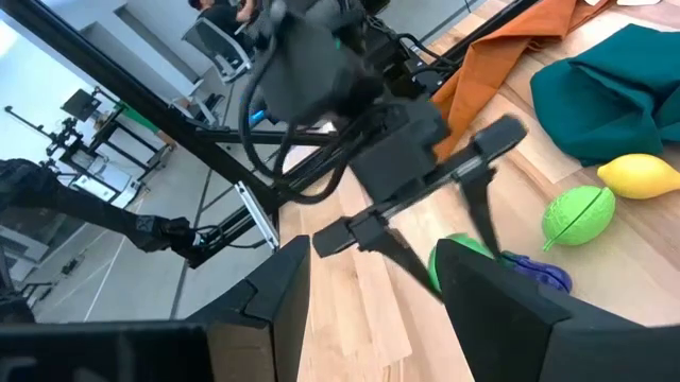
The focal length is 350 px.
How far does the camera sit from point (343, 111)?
246 millimetres

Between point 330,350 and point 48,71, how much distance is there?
587.7 centimetres

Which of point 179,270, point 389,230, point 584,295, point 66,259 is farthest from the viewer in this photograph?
point 66,259

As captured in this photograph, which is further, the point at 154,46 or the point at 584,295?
the point at 154,46

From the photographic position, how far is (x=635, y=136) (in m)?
0.33

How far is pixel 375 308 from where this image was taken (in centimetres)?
45.4

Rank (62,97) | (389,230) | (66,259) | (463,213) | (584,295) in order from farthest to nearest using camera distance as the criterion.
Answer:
(66,259), (62,97), (463,213), (584,295), (389,230)

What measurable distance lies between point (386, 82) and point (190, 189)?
12.239 ft

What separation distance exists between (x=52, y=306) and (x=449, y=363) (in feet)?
19.54

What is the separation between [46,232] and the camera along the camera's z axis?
5.31 m

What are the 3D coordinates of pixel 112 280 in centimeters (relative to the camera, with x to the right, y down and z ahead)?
(-247.4, 95.6, 376.7)

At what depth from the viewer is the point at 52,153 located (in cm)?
467.2

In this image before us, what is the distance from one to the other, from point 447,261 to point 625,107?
15.35 inches

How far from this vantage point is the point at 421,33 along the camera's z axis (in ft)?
8.75

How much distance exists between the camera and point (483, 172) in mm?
253

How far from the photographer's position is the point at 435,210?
0.49 metres

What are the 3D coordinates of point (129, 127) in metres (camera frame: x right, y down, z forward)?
(-3.045, -0.975, 5.024)

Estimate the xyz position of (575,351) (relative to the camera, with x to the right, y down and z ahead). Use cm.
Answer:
(3.8, 2.5, 5.5)

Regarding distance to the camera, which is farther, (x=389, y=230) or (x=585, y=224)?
(x=585, y=224)

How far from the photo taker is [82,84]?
475.3cm

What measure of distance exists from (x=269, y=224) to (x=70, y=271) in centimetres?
597.8

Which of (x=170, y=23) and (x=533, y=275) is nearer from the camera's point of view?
(x=533, y=275)

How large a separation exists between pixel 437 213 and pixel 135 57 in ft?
18.27
